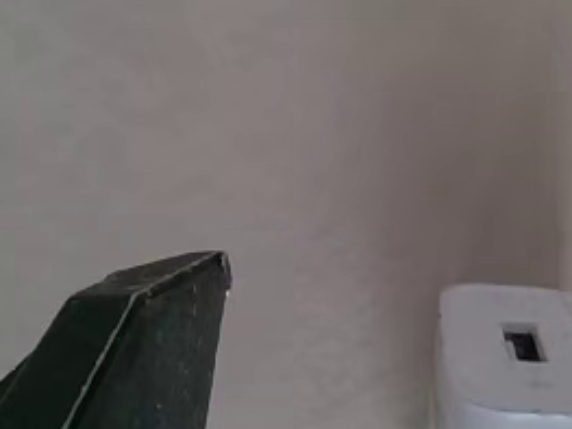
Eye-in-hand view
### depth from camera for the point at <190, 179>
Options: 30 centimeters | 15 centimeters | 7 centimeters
15 centimeters

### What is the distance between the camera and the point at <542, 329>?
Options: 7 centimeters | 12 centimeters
12 centimeters

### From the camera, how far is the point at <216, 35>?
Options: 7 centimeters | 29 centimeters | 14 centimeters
14 centimeters

